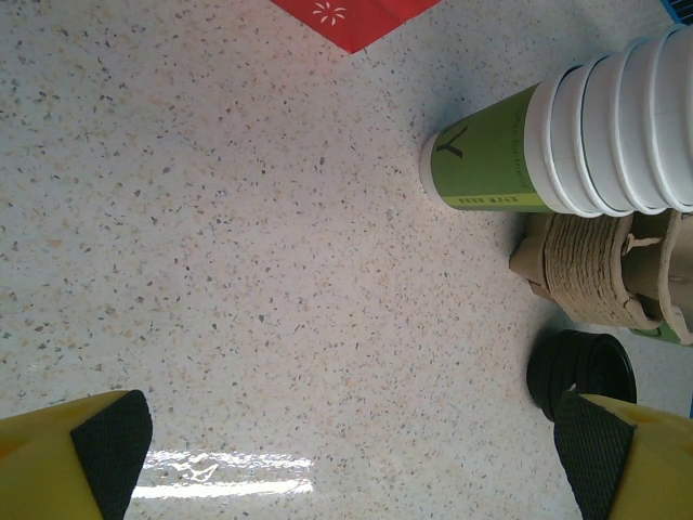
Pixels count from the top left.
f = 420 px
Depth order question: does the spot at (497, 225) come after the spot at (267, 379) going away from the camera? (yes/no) Yes.
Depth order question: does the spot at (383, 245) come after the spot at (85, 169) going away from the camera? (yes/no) Yes.
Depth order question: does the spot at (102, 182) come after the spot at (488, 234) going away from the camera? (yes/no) No.
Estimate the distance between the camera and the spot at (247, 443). 24.5 cm.
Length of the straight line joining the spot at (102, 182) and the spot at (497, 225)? 30.2 cm.
